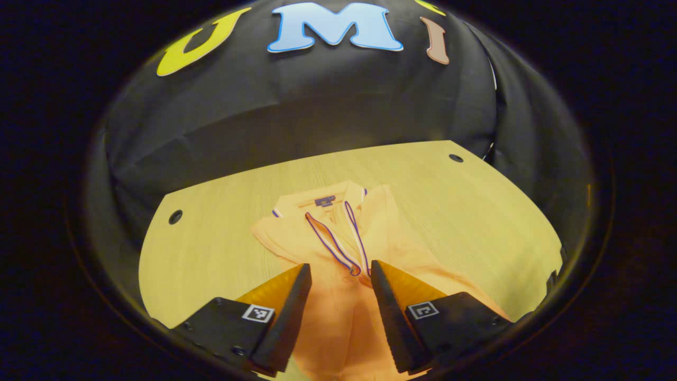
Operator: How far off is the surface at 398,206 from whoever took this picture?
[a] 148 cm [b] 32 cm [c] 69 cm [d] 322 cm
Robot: [b]
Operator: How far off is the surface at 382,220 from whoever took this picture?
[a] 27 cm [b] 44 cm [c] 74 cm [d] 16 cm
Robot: [a]
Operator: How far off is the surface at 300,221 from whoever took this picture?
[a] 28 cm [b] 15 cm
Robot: [a]
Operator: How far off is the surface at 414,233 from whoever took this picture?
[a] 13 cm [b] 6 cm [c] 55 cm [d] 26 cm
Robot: [d]
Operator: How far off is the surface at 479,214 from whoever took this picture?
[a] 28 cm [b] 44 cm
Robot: [a]
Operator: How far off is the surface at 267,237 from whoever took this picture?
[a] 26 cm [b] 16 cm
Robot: [a]
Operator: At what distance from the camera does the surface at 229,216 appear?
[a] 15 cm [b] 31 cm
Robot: [b]
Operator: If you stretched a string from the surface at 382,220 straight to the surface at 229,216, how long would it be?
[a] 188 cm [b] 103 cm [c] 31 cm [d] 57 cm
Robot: [c]
